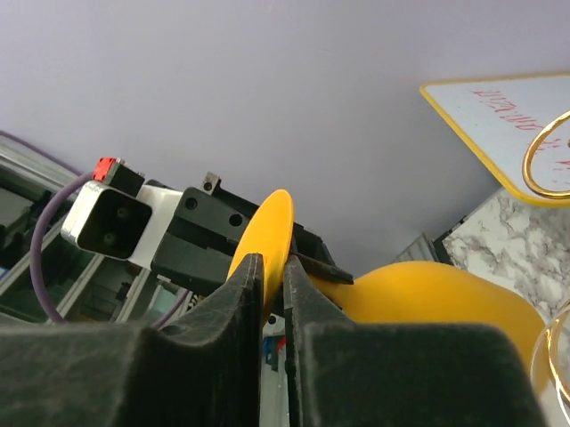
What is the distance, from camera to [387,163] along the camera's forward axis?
66.0 centimetres

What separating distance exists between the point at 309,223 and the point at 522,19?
49.6 cm

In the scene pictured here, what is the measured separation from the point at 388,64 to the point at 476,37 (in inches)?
5.33

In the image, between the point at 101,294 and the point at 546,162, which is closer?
the point at 546,162

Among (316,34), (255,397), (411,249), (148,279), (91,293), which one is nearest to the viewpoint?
(255,397)

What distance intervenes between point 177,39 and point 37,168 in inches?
15.04

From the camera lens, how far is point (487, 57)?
54.6cm

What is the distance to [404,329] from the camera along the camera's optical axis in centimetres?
3.2

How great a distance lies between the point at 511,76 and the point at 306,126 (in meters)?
0.34

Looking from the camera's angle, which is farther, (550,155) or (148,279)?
(148,279)

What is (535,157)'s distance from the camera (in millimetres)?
356

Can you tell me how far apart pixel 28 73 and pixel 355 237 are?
680 mm

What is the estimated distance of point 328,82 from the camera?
22.62 inches

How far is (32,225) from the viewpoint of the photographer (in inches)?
86.17

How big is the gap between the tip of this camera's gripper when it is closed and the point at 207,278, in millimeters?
72

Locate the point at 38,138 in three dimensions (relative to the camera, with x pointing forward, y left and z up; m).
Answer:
(0.654, 0.472, 0.148)

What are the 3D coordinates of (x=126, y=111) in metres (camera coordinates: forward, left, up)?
(0.616, 0.286, 0.186)

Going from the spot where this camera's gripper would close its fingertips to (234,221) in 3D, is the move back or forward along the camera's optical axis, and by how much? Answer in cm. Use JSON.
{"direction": "forward", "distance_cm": 7.0}

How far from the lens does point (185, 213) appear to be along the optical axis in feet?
0.73

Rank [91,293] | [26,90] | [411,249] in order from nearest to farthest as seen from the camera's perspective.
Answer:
[26,90] < [411,249] < [91,293]

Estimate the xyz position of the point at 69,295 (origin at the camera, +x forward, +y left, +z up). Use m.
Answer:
(1.960, 1.237, -0.453)

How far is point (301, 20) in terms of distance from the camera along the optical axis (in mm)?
522

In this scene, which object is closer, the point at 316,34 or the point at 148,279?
the point at 316,34

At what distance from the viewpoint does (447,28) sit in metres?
0.52

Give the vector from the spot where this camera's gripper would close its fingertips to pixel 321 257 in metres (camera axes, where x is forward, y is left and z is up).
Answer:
(0.076, -0.027, -0.007)

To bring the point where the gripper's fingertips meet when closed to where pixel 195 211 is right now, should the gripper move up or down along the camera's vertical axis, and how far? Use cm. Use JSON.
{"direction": "up", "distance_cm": 2.3}

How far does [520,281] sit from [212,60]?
0.59 m
